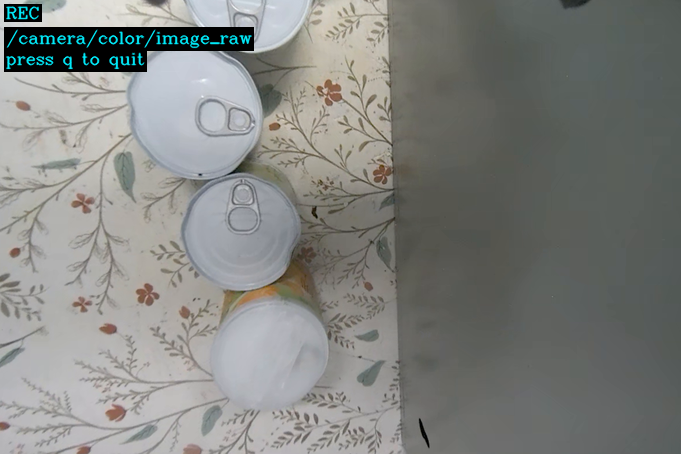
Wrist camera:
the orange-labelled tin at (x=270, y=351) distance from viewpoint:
25.3 centimetres.
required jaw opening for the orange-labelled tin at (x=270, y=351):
7.5 centimetres.
